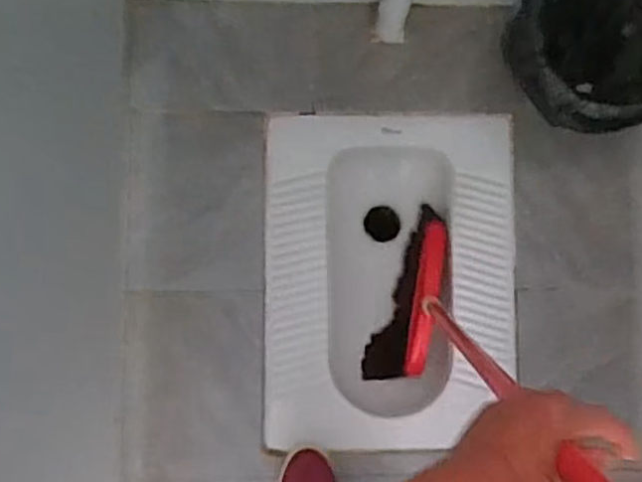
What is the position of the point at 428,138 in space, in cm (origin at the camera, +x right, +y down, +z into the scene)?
(19.5, -18.5, 125.7)

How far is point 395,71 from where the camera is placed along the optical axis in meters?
1.355

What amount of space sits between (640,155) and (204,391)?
2.889 ft

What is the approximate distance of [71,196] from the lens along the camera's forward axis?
1.124 metres

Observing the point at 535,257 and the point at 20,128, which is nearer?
the point at 20,128

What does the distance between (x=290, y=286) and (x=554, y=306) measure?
0.485 m

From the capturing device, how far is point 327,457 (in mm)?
1190

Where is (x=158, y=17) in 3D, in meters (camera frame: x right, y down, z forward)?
(-0.276, -0.382, 1.219)

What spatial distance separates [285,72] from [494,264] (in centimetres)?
51.9

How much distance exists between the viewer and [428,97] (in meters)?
1.384

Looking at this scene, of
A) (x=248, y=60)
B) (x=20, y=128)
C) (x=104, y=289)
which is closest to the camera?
(x=20, y=128)

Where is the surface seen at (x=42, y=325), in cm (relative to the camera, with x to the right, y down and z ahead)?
(-39.8, 12.1, 104.1)

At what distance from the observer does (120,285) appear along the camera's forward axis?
3.924 feet

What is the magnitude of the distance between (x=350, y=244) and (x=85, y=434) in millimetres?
567

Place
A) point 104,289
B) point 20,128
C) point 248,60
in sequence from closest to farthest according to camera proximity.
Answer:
point 20,128
point 104,289
point 248,60

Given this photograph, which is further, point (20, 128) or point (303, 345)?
point (303, 345)

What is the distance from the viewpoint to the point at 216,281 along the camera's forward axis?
1249 millimetres

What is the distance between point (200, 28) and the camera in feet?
4.100

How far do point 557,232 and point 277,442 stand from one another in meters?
0.629

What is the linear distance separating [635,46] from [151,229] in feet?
2.863

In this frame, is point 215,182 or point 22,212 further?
point 215,182

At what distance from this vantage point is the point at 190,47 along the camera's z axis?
1248 mm

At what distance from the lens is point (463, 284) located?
1.234m
